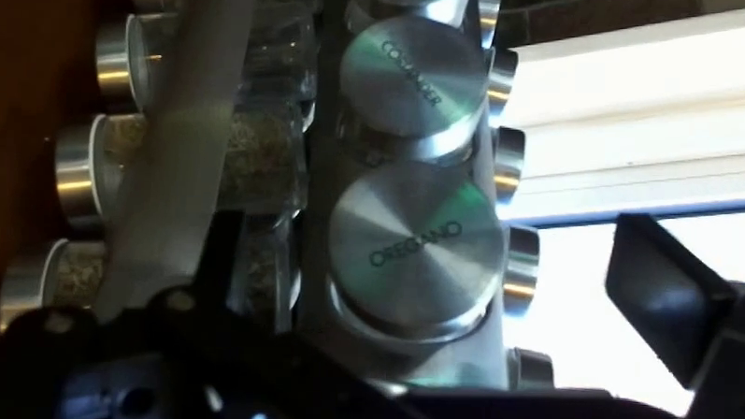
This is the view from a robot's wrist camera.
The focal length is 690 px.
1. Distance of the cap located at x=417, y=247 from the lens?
18.4 centimeters
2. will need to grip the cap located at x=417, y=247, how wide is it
4.7 centimeters
